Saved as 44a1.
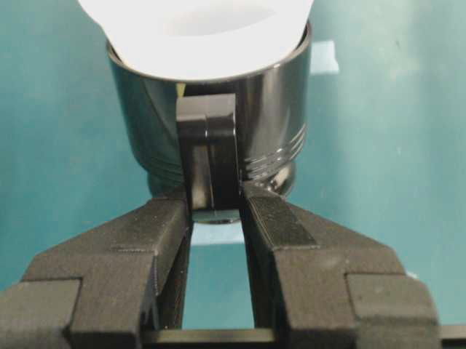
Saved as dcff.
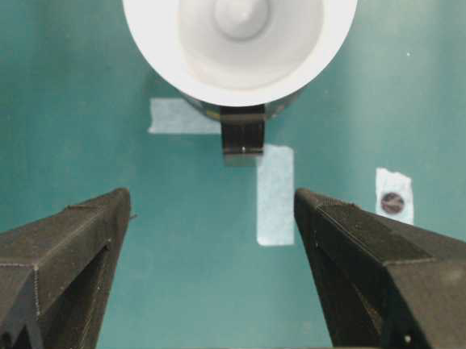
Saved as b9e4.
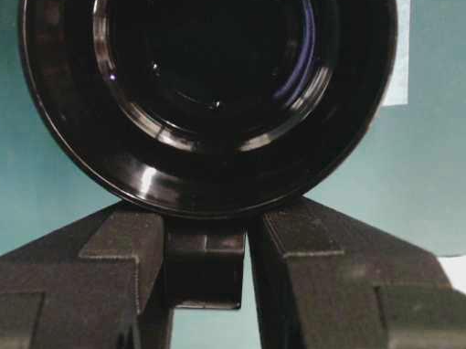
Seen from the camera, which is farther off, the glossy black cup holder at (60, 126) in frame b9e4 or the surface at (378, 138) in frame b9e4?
surface at (378, 138) in frame b9e4
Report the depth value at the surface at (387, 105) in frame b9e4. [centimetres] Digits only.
17.6
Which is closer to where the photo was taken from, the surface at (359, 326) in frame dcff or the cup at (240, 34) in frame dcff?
surface at (359, 326) in frame dcff
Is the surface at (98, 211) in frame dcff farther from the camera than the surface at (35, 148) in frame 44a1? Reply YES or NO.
NO
